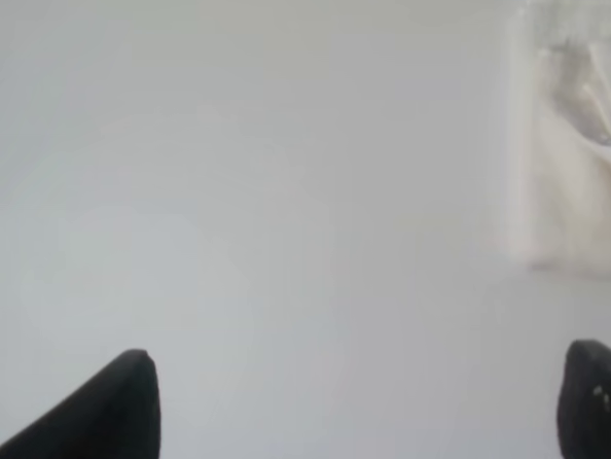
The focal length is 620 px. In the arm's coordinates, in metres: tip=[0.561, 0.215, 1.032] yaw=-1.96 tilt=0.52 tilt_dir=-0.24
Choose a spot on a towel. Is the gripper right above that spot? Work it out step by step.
Towel: at (588, 143)
Spot straight below the gripper: (376, 313)
Gap right in the picture ≈ 0.132 m
Gap up in the picture ≈ 0.104 m
Picture right, in the arm's axes = (cos(yaw), sin(yaw)) = (cos(-1.96), sin(-1.96)) = (-0.379, -0.925)
Picture up, in the arm's axes = (-sin(yaw), cos(yaw)) = (0.925, -0.379)
Move = gap right * picture right + gap up * picture up = 0.132 * (-0.379, -0.925) + 0.104 * (0.925, -0.379) = (0.046, -0.162) m
New position = tip + move = (0.561, 0.215) + (0.046, -0.162) = (0.607, 0.053) m
Length of the move = sqrt(0.046^2 + (-0.162)^2) = 0.168 m
Lined up (within 0.02 m)? 0.168 >= 0.02, so no
